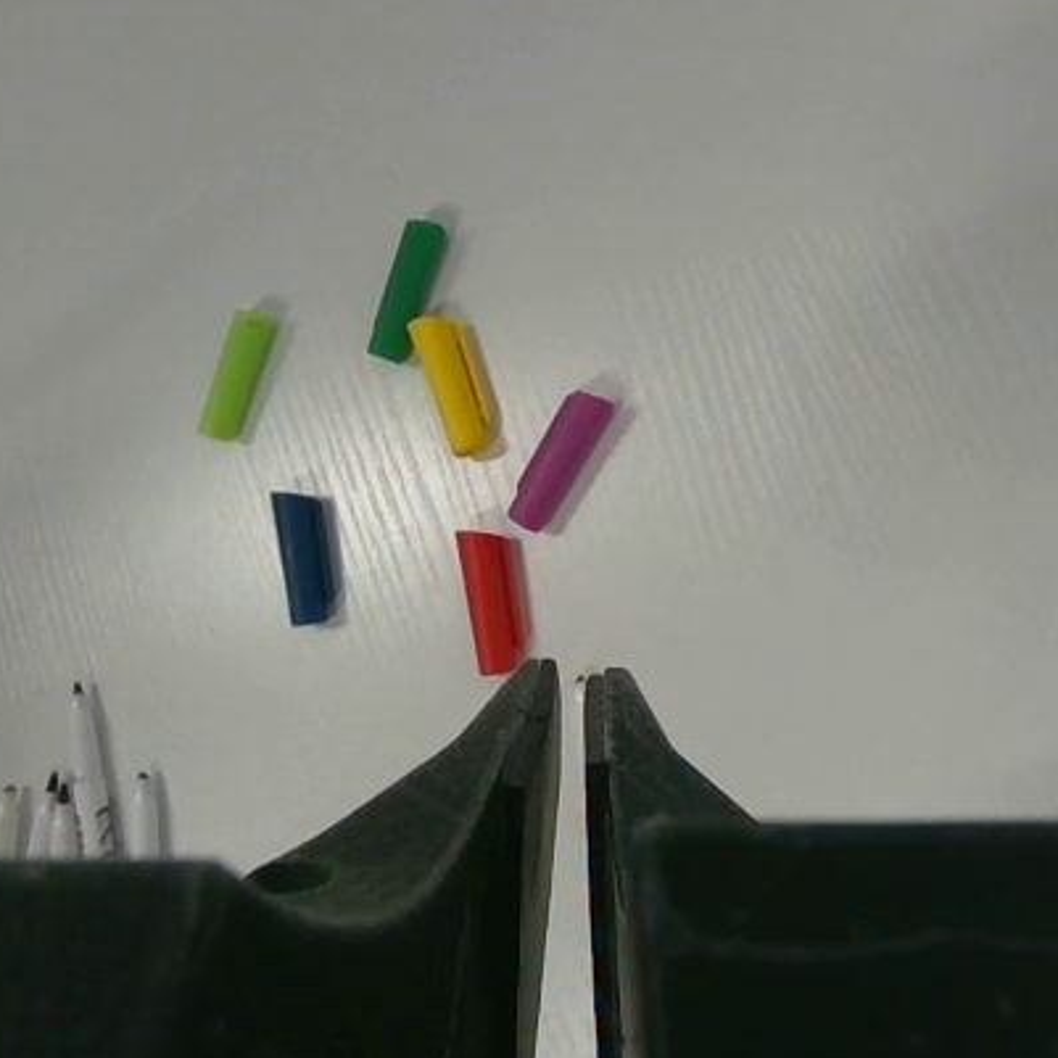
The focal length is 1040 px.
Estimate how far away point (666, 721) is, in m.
0.281
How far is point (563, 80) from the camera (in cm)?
29.4
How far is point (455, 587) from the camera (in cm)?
30.3
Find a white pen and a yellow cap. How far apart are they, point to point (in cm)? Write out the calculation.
White pen: pixel (98, 835), depth ≈ 34.2 cm
Yellow cap: pixel (444, 346), depth ≈ 29.5 cm
Difference across the image ≈ 19.6 cm
Depth difference = 34.2 − 29.5 = 4.7 cm
Straight-line distance = √(difference across the image² + depth difference²) = √(19.6² + 4.7²) = 20.2 cm
